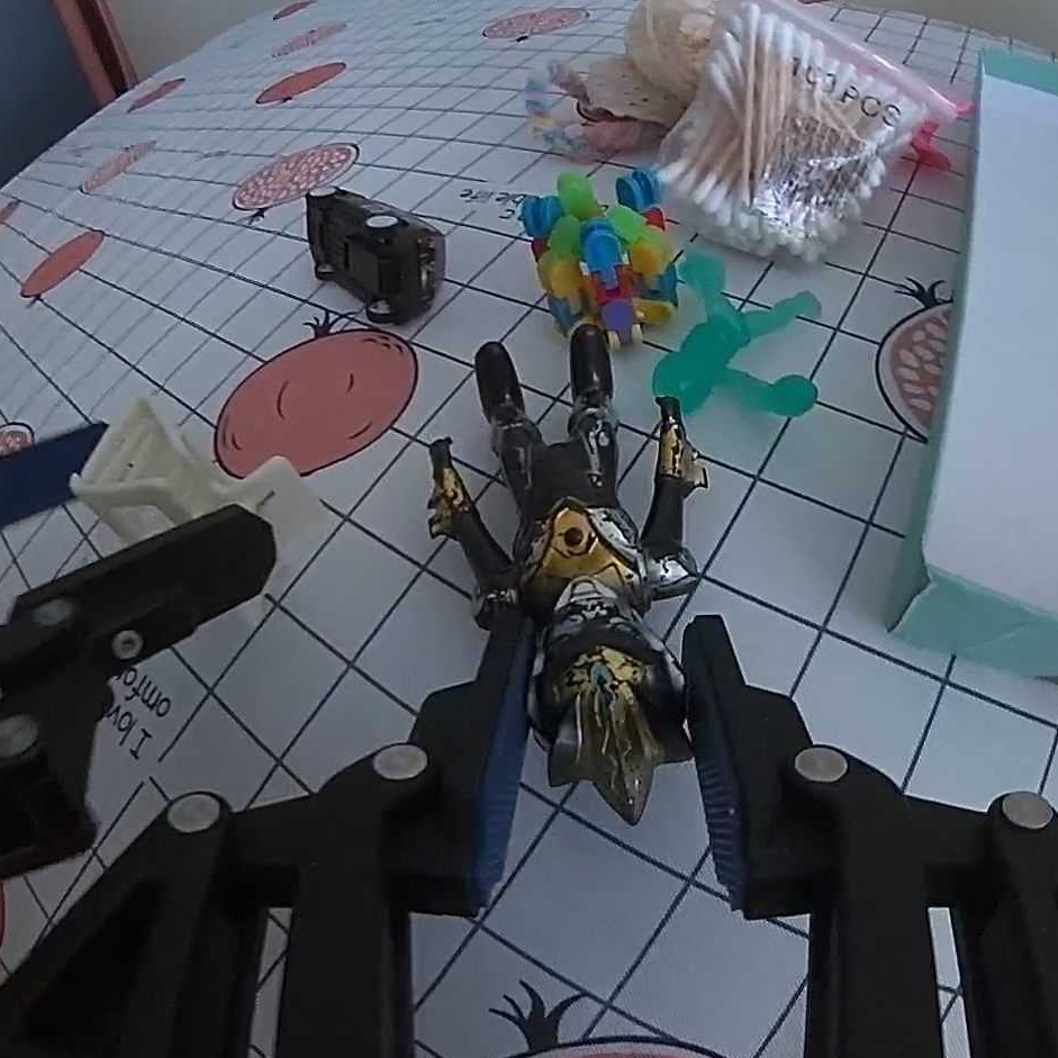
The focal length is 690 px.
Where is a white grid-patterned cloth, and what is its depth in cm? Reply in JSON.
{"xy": [184, 290], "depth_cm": 25.8}
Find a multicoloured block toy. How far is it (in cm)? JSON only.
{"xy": [603, 260], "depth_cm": 16.8}
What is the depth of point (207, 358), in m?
0.224
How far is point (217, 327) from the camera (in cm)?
23.4
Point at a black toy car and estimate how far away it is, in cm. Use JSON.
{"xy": [378, 250], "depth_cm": 20.1}
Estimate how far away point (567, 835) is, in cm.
12.2
